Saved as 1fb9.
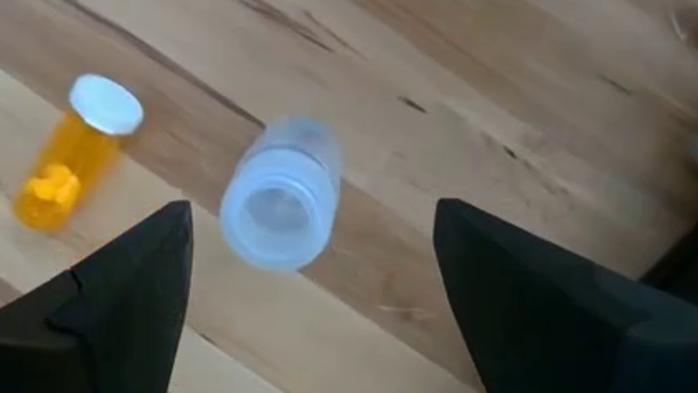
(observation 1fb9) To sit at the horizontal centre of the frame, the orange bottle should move right.
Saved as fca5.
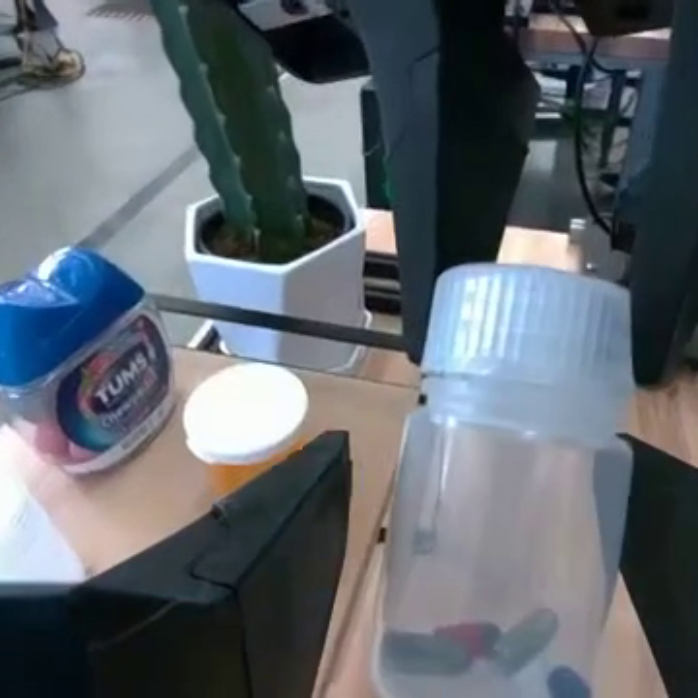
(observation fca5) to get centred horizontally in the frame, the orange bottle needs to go right.
